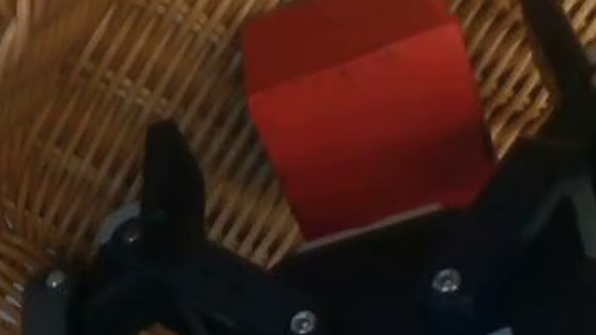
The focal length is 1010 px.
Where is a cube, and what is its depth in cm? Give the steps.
Pixel: (366, 101)
Edge pixels: (258, 131), (471, 70)
Span in pixels = sqrt((471 - 258)^2 + (131 - 70)^2) = 222 px
Real span: about 4.9 cm
Depth = focal length * real span / span in pixels = 1010 * 4.9 / 222 = 22.3 cm
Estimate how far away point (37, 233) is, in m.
0.305
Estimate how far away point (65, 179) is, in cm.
29.5
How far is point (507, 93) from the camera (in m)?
0.283
